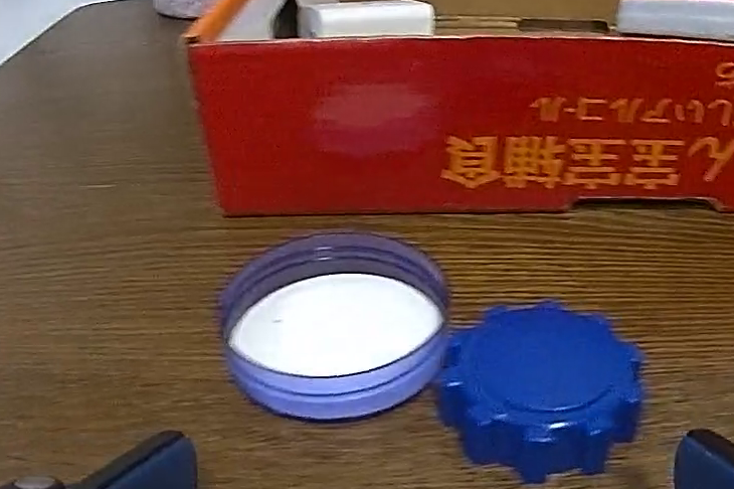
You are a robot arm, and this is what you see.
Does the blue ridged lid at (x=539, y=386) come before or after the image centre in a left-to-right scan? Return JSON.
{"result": "after"}
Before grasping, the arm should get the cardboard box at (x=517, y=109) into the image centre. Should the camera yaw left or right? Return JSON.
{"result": "right"}
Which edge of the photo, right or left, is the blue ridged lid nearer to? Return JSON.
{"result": "right"}
